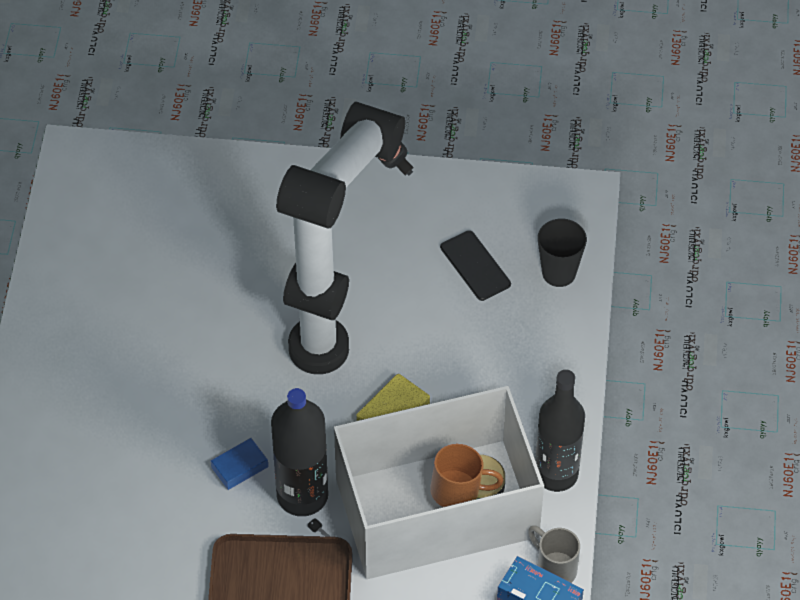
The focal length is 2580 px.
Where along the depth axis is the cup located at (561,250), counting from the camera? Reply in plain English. That's 462 cm.
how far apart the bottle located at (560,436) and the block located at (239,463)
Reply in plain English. Just about 56 cm.
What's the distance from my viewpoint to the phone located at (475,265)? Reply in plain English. The depth is 462 cm.
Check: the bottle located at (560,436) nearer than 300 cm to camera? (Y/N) N
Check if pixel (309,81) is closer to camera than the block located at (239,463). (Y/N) N
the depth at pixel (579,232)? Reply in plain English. Roughly 456 cm from the viewpoint.
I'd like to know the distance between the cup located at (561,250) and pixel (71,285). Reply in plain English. I'd say 88 cm.
